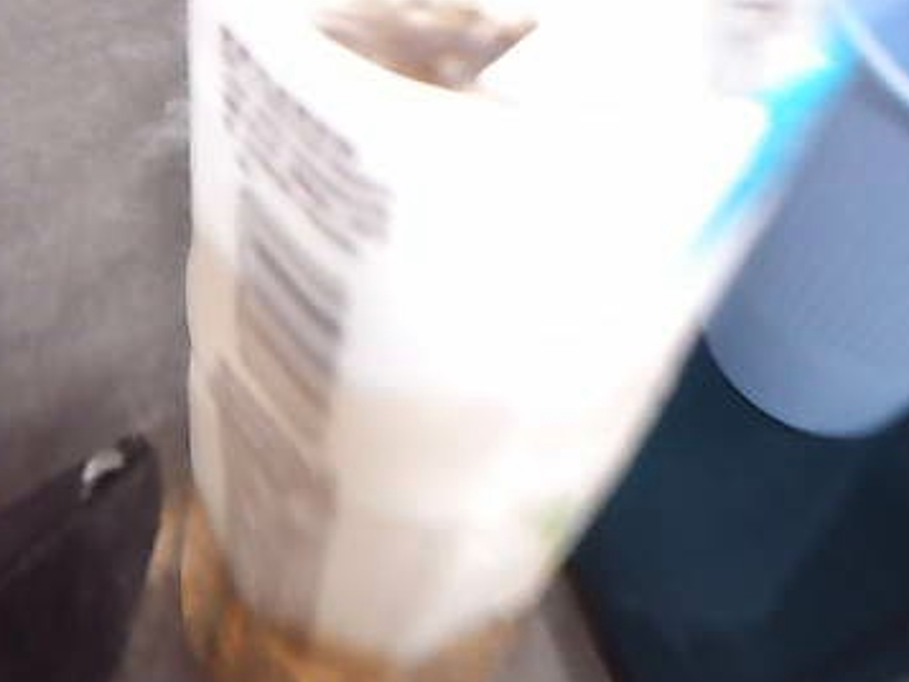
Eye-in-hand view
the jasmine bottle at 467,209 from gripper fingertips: 4 cm.
